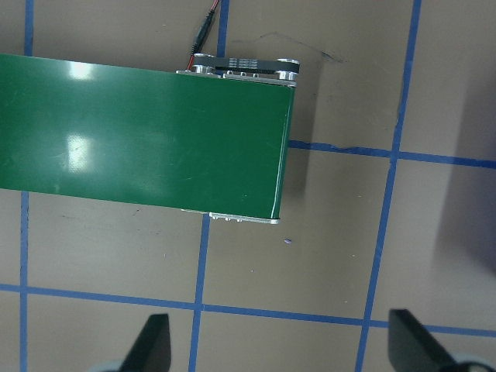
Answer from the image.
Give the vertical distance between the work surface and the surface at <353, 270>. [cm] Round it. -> approx. 0 cm
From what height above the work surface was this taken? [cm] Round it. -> approx. 47 cm
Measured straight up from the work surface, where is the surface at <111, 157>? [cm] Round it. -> approx. 7 cm
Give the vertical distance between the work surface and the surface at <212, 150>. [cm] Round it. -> approx. 7 cm
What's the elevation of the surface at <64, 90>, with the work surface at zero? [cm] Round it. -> approx. 6 cm
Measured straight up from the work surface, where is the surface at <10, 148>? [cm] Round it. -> approx. 7 cm
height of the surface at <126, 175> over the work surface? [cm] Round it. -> approx. 7 cm
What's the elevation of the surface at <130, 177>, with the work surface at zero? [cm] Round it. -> approx. 7 cm
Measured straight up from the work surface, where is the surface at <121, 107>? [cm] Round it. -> approx. 7 cm
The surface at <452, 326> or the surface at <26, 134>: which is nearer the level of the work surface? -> the surface at <452, 326>
